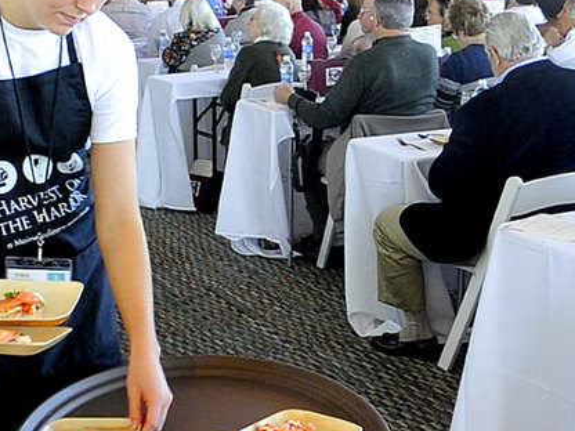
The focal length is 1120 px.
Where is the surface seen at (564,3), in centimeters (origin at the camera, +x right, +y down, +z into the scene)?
(140, -107, 558)

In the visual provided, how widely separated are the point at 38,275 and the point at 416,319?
229 cm

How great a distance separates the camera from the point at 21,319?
149cm

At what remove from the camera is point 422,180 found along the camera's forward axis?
3791 millimetres

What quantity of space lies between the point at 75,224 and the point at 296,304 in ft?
8.60

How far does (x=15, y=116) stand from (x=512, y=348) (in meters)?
1.46

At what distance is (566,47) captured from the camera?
4.35 m

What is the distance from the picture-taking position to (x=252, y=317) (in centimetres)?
419

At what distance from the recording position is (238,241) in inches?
198

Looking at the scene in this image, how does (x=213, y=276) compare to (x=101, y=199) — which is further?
(x=213, y=276)

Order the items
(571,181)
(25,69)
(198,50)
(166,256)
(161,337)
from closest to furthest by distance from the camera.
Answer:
1. (25,69)
2. (571,181)
3. (161,337)
4. (166,256)
5. (198,50)

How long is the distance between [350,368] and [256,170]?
1.46m

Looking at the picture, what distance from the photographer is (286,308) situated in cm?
427

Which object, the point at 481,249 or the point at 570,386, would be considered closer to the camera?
the point at 570,386

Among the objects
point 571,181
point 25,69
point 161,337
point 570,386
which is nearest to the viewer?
point 25,69

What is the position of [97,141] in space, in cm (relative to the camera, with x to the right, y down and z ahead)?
(-28, -11, 168)

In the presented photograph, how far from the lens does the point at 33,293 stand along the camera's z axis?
1.55 m

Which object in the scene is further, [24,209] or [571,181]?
[571,181]

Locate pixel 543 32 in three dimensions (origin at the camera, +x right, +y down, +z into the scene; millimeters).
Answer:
(1367, -978, 5909)

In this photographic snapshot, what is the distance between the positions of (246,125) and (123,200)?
10.7ft

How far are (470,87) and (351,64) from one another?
67cm

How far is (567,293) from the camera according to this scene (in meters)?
2.49

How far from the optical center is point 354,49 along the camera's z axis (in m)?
6.36
